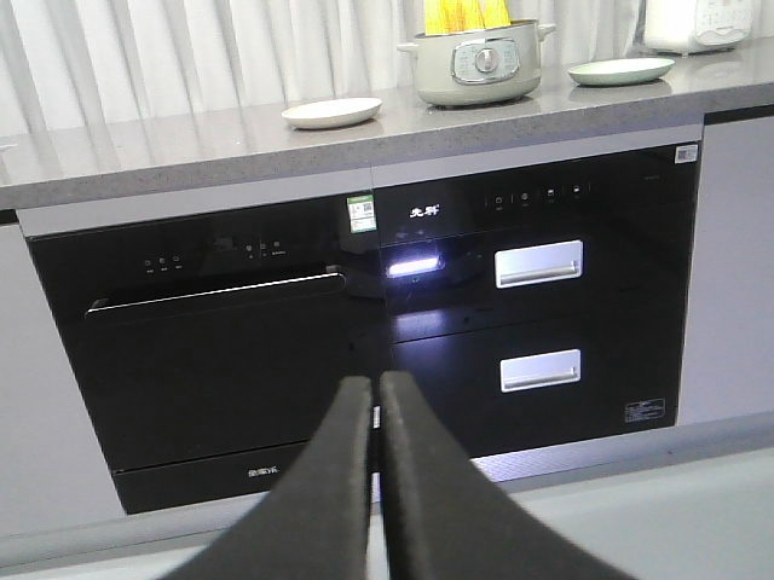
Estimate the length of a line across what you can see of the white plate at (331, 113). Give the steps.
Real size ≈ 17.1 cm
Edges: (286, 119), (378, 108)
Size in the image = √((378 − 286)² + (119 − 108)²) = 93 px
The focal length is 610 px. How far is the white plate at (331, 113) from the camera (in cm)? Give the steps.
Depth = focal length × real size / size in the image = 610 × 17.1 / 93 = 112.2 cm
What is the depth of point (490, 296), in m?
1.143
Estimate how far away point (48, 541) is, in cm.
125.9
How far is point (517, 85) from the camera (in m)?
1.092
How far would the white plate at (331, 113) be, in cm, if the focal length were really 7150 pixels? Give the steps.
Depth = focal length × real size / size in the image = 7150 × 17.1 / 93 = 1314.7 cm
